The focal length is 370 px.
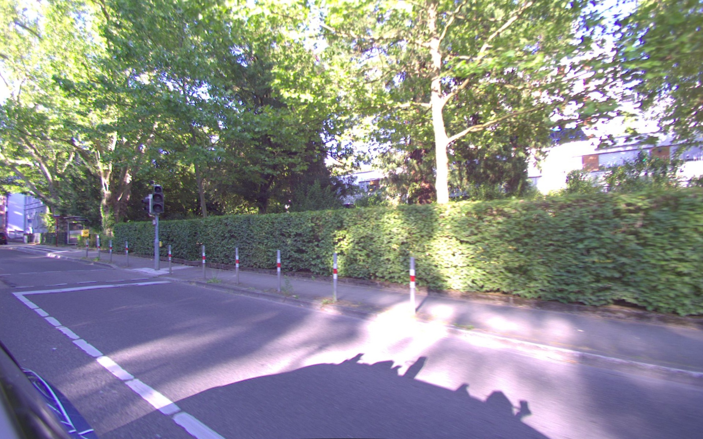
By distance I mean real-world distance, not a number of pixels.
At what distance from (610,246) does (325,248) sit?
20.2ft

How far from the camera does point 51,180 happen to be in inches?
1297

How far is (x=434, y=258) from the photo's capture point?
24.9ft

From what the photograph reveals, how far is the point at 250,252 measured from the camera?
39.8 feet

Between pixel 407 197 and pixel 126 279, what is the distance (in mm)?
20390

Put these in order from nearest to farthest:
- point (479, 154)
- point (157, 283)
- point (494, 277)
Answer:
point (494, 277), point (157, 283), point (479, 154)

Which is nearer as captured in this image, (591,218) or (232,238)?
(591,218)

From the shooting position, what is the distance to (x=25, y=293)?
8.88 m

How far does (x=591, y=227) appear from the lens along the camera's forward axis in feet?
19.1

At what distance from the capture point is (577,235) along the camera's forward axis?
5.88 meters

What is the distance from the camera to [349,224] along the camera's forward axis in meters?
9.13

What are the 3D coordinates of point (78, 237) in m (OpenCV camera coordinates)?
(-20.17, 1.39, 27.50)

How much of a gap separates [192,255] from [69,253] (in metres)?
15.9

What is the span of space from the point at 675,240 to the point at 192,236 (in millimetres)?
14776

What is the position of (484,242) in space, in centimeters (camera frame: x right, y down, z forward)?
(286, 49, 752)

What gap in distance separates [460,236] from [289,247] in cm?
522

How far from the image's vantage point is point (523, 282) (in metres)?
6.52

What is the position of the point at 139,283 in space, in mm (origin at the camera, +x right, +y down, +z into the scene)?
(-6247, 1917, 11039)

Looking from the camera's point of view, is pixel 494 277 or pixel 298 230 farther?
pixel 298 230

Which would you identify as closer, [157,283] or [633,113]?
[633,113]

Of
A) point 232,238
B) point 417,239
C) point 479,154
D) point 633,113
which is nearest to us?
point 417,239

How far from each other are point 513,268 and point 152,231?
16.0 meters

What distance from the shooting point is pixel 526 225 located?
7045 mm
